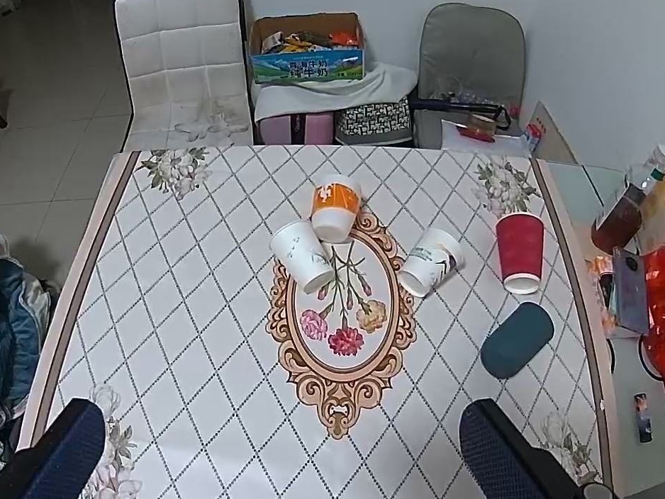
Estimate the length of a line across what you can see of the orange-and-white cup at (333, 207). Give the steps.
Real size ~ 7.0 cm
Endpoints: (312, 200), (356, 215)
Size in pixels = sqrt((356 - 312)**2 + (215 - 200)**2) = 46 px
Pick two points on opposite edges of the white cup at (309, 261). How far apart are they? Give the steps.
Real size ~ 10.0 cm
Endpoints: (283, 227), (326, 283)
Size in pixels = sqrt((326 - 283)**2 + (283 - 227)**2) = 71 px
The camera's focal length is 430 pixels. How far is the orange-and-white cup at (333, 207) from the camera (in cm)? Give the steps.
Depth = focal length * real size / size in pixels = 430 * 7.0 / 46 = 65.4 cm
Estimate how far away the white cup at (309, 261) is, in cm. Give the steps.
Depth = focal length * real size / size in pixels = 430 * 10.0 / 71 = 60.6 cm
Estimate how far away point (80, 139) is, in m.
2.02
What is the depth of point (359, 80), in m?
1.21
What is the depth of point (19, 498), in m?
0.07
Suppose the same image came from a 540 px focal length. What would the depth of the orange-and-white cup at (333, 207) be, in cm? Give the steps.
Depth = focal length * real size / size in pixels = 540 * 7.0 / 46 = 82.2 cm
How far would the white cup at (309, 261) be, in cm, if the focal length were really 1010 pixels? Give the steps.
Depth = focal length * real size / size in pixels = 1010 * 10.0 / 71 = 142.3 cm
